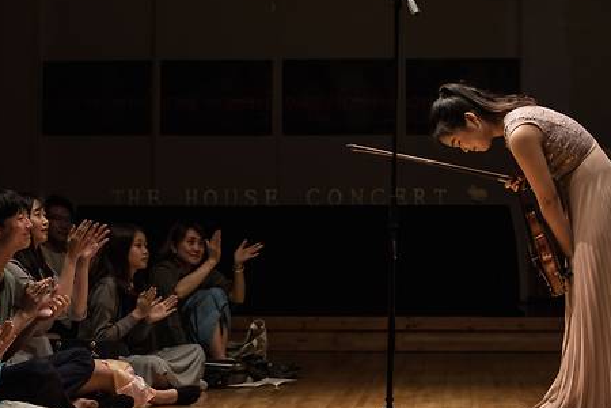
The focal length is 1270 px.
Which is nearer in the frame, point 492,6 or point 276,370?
point 276,370

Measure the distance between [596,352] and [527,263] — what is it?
5563mm

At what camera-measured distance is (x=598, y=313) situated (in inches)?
199

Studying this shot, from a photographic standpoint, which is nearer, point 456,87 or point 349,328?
point 456,87

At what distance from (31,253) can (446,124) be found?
197 centimetres

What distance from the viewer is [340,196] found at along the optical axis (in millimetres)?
10850

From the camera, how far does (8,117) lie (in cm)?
1105

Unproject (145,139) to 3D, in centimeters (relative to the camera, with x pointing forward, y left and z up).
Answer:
(1106, 139, 56)

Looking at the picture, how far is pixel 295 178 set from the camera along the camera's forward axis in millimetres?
10961

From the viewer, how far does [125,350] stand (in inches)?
242

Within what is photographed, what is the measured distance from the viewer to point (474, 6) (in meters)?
10.9

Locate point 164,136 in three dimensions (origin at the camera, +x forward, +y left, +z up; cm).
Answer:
(1104, 122, 58)

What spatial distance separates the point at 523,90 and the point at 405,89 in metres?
0.99

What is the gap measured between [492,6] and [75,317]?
6.23 metres

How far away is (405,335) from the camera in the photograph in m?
8.88

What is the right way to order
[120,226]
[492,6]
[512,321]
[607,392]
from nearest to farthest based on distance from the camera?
[607,392], [120,226], [512,321], [492,6]

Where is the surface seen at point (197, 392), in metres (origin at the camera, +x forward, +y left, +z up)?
(5.99, 0.51, -0.89)

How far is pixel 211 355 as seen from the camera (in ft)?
22.9

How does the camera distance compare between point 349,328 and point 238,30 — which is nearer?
point 349,328

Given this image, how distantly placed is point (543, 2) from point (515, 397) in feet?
17.8

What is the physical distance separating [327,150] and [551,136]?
583 centimetres

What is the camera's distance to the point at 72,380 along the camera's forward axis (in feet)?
17.5

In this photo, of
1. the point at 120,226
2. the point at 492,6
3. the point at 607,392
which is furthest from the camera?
the point at 492,6
